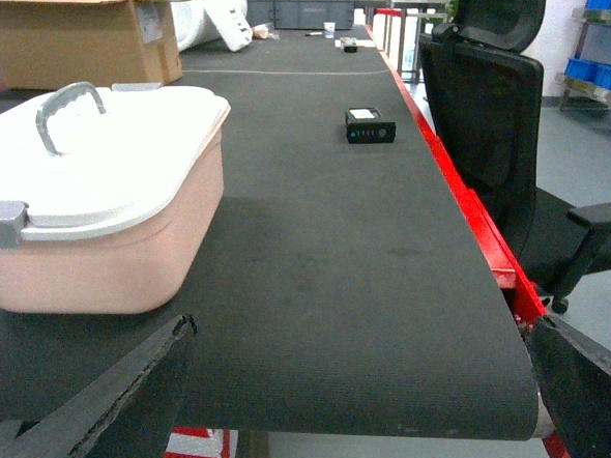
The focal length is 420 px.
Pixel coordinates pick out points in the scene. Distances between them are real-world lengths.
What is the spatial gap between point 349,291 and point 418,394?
0.432 feet

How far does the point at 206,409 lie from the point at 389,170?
517 mm

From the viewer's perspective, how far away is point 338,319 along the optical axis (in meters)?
0.41

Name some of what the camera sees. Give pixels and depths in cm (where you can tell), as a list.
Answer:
- black office chair (491,111)
- box (98,270): 36.9 cm
- capacitor (371,123): 84.9 cm

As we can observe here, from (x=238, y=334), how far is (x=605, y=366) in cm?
35.6

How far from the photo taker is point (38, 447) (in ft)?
0.21

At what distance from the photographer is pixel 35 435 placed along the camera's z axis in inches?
2.62

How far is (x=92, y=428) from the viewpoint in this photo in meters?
0.07

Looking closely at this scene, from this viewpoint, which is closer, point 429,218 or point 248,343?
point 248,343

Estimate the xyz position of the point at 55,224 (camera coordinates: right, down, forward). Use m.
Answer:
(-0.179, -0.003, 0.303)

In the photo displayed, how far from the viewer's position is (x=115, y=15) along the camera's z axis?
3.741ft

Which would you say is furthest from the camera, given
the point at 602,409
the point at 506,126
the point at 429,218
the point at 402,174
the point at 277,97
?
the point at 277,97

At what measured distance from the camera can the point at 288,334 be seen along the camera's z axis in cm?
40.0

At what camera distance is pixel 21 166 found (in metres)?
0.36

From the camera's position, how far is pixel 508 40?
845mm

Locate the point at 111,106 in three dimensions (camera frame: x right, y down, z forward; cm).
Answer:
(-23.1, -14.6, 50.1)

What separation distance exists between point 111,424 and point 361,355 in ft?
1.08

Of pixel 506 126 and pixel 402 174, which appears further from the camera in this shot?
pixel 506 126
